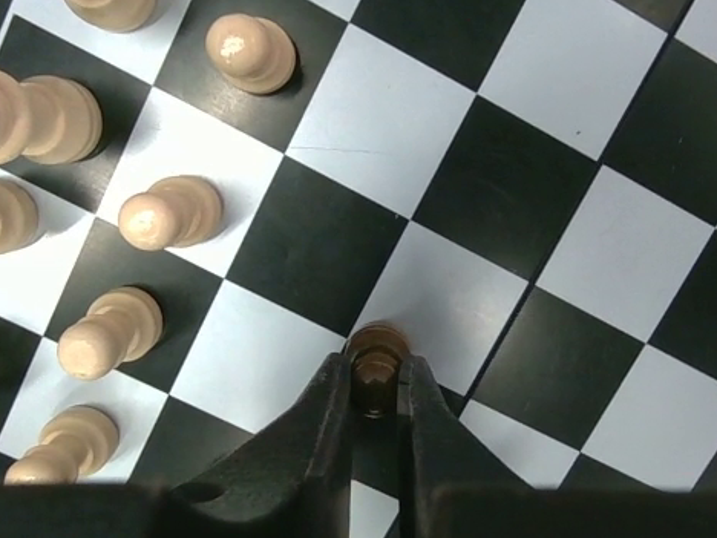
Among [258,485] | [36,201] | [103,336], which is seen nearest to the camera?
[258,485]

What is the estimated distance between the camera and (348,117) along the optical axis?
0.15 meters

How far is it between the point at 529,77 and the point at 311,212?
57 mm

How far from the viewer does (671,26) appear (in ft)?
0.46

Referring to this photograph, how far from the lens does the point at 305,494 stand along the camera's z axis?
0.07 metres

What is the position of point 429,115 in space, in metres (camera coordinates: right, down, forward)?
(0.016, -0.034, 0.146)

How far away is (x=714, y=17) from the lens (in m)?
0.14

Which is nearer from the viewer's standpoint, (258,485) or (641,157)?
(258,485)

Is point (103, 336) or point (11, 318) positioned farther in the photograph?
point (11, 318)

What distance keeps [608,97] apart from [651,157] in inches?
0.67

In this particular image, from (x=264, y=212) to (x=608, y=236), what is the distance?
7.9 cm

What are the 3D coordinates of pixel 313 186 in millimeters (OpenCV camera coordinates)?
(-10, -18, 149)

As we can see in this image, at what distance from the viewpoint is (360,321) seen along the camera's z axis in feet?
0.51

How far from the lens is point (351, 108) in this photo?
0.478 ft

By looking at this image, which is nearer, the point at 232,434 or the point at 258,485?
the point at 258,485

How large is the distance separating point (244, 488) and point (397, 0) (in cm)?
10.8

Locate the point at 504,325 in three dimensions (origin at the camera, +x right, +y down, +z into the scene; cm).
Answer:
(3.5, 1.3, 15.3)

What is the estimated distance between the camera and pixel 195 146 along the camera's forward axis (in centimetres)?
14.8

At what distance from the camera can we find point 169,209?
0.409ft

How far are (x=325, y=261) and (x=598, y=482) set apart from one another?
0.09 meters

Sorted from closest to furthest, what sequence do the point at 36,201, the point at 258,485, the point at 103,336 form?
the point at 258,485 → the point at 103,336 → the point at 36,201

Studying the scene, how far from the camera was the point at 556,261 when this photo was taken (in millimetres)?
151

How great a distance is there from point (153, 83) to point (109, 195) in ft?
0.09
